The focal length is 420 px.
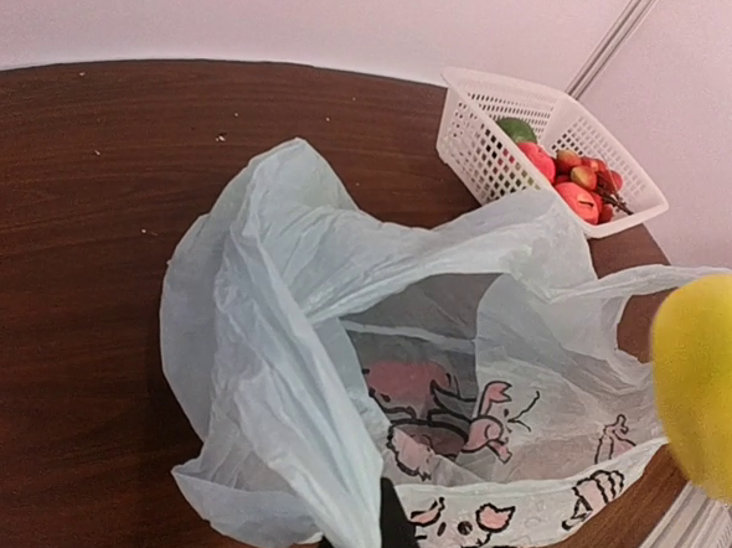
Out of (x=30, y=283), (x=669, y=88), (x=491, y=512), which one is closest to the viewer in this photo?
(x=491, y=512)

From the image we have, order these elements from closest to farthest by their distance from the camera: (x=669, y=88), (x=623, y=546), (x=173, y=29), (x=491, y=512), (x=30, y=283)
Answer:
(x=491, y=512) → (x=30, y=283) → (x=623, y=546) → (x=173, y=29) → (x=669, y=88)

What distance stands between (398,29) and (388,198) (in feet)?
1.10

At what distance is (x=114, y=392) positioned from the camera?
22.5 centimetres

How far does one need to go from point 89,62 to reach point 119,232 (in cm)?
29.1

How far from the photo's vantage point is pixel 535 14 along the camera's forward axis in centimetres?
61.7

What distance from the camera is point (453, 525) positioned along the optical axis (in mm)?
159

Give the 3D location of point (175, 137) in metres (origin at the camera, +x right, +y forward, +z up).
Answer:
(-0.189, 0.371, 0.137)

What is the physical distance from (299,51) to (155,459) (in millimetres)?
549

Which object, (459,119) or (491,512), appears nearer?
(491,512)

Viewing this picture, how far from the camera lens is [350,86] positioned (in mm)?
545

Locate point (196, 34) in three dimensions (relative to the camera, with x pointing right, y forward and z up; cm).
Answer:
(-22.4, 46.0, 31.8)

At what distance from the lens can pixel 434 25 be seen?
58.4 cm

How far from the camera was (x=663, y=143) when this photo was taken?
671mm

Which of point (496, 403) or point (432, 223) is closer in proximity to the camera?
point (496, 403)

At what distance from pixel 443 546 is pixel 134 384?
20.4 centimetres

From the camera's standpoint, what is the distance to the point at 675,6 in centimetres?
57.0

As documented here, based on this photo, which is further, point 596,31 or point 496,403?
point 596,31

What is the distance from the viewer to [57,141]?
1.028 feet

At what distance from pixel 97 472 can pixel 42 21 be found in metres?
0.51

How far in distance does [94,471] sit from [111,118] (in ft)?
1.10

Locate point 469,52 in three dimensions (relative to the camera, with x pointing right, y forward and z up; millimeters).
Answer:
(183, 653, 392)

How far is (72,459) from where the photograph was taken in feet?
0.62
